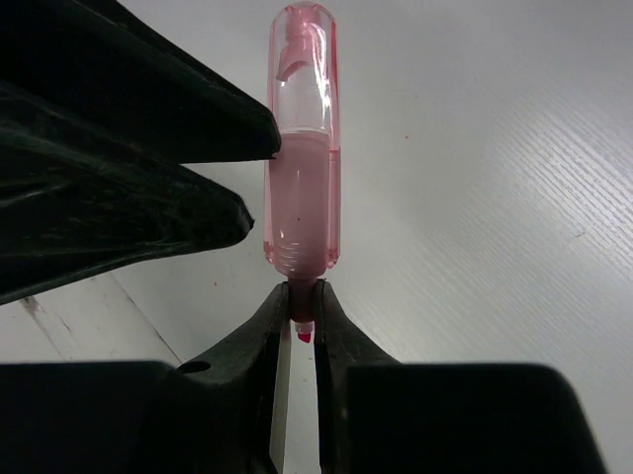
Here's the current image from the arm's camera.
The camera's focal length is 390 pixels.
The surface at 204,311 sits 322 mm from the camera.
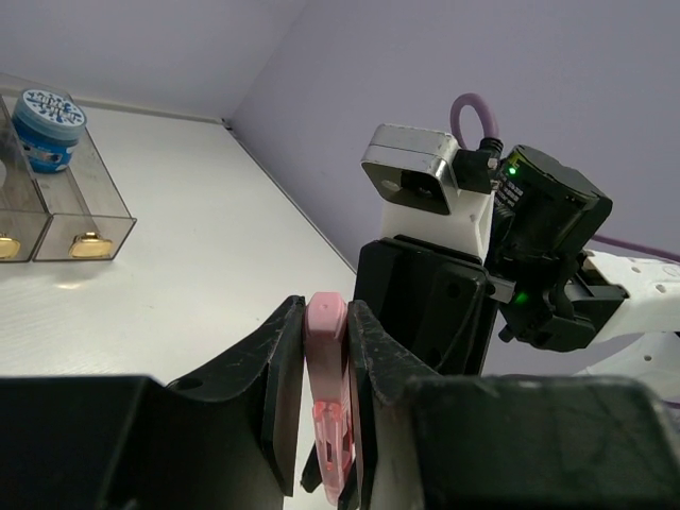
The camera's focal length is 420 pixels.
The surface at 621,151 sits 644 mm from the camera.
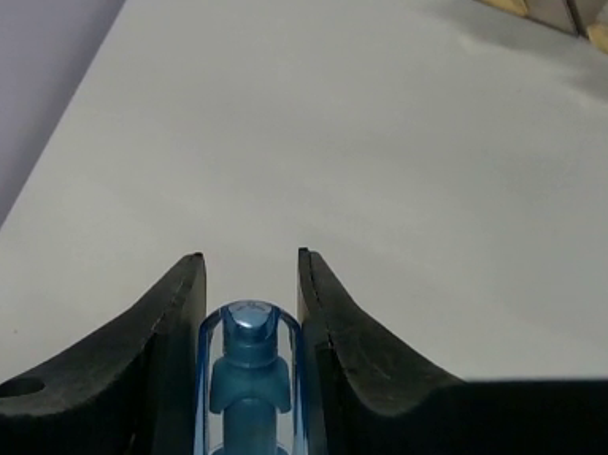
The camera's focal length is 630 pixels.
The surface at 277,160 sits 428 mm from the camera.
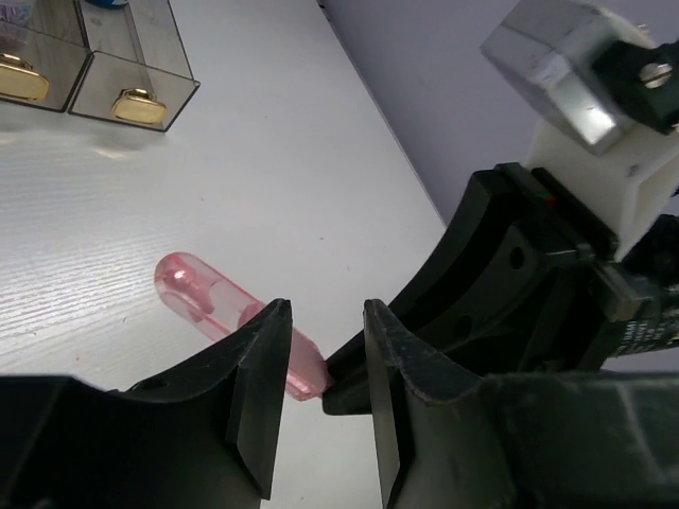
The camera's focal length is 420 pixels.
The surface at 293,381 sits 169 mm from the camera.
